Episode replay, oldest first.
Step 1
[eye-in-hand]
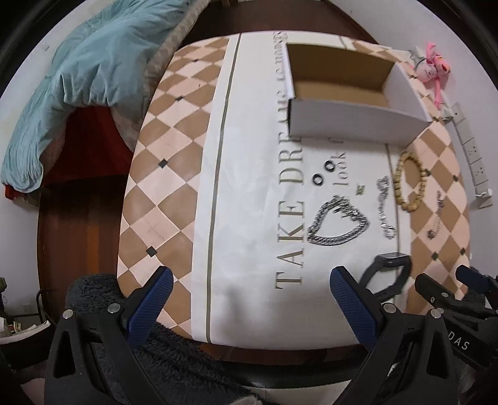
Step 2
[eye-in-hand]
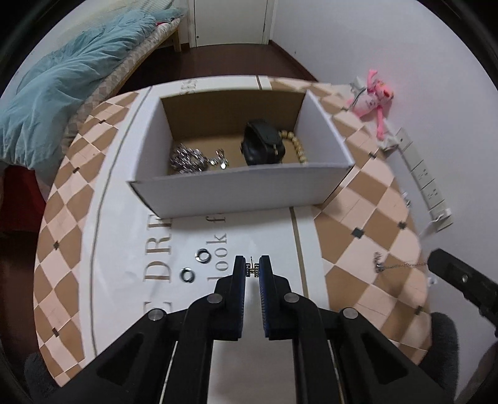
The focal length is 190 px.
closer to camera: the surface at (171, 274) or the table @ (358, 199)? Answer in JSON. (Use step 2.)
{"value": "surface at (171, 274)"}
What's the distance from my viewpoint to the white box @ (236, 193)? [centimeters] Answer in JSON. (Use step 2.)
{"value_cm": 15.7}
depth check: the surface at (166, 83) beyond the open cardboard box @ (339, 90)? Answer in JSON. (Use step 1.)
{"value": true}
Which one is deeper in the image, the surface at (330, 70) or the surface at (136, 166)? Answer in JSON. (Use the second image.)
{"value": "surface at (330, 70)"}
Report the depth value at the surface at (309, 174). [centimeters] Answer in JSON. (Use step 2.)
{"value_cm": 14.7}
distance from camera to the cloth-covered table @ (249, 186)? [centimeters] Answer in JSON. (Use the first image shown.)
{"value_cm": 21.5}
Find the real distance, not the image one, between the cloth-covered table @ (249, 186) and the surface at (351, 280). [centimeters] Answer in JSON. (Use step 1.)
{"value_cm": 15.3}
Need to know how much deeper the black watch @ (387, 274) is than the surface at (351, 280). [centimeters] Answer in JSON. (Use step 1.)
{"value_cm": 8.5}
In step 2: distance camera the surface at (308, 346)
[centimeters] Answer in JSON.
{"value_cm": 5.0}
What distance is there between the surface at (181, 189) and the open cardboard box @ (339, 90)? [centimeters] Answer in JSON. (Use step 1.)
{"value_cm": 26.9}
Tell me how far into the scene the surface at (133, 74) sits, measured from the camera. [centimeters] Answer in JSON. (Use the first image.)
{"value_cm": 24.5}
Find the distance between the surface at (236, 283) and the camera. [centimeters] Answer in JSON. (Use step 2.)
{"value_cm": 9.2}
